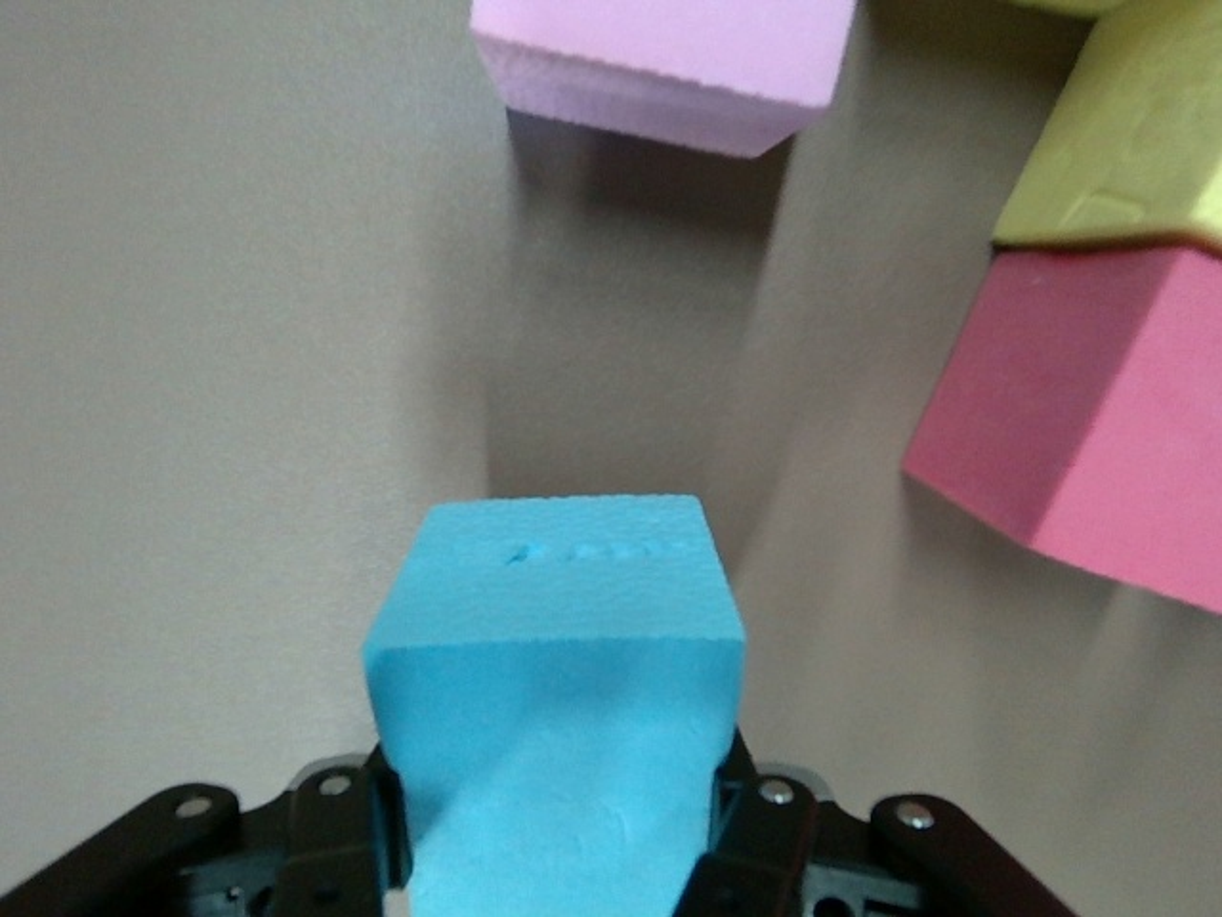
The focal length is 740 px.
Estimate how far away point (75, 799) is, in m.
0.211
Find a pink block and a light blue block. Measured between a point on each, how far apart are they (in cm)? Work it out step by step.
Pink block: pixel (1072, 428), depth ≈ 14.0 cm
Light blue block: pixel (554, 648), depth ≈ 11.0 cm
Offset across the image ≈ 10.2 cm
Depth offset = 14.0 - 11.0 = 3.0 cm
Straight-line distance = √(offset across the image² + depth offset²) = √(10.2² + 3.0²) = 10.6 cm
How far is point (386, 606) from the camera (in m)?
0.119
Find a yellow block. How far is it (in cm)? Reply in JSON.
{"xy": [1127, 161], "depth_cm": 14.3}
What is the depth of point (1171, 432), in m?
0.135
